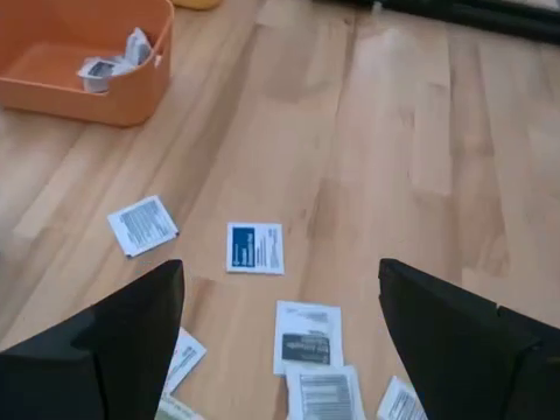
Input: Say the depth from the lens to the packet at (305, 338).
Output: 293 mm
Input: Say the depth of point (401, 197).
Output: 390 mm
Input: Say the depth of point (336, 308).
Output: 312 mm
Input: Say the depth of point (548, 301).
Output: 346 mm
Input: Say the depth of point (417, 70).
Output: 521 mm
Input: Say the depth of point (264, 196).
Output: 367 mm
